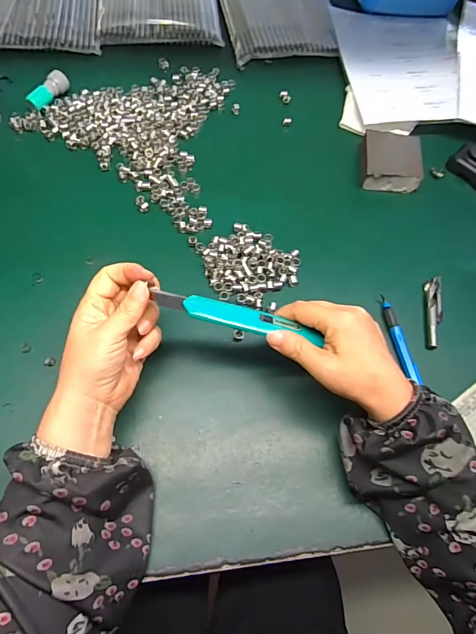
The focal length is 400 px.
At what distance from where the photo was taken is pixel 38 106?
0.522 meters

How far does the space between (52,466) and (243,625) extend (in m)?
0.317

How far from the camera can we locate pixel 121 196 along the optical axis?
18.63 inches

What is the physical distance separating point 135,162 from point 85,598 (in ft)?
1.434

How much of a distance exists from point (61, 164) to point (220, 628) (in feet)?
1.860

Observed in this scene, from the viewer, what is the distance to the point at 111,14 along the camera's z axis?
24.15 inches

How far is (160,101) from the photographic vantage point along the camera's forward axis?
54.7 cm

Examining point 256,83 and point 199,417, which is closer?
point 199,417

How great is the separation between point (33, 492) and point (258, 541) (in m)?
0.175

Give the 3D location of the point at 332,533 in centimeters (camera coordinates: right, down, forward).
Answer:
(7.8, 17.9, 33.0)

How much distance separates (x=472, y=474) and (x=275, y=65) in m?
0.600

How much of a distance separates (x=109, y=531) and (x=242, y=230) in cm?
31.7

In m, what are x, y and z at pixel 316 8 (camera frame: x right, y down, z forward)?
(0.129, -0.506, 0.658)

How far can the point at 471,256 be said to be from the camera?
47.4 centimetres

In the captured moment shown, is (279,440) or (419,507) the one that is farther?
(279,440)

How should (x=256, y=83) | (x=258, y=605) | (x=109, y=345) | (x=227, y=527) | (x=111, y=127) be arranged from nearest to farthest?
1. (x=109, y=345)
2. (x=227, y=527)
3. (x=258, y=605)
4. (x=111, y=127)
5. (x=256, y=83)

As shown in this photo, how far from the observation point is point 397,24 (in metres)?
0.690

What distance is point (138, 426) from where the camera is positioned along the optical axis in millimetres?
359

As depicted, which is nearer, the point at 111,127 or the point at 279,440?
the point at 279,440

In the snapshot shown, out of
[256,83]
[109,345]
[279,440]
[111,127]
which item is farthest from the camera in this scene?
[256,83]

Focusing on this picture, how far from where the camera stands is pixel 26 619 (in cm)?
24.6

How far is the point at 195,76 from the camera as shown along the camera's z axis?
575 mm

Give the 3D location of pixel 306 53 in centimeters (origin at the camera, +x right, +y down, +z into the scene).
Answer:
(10.5, -40.4, 61.4)
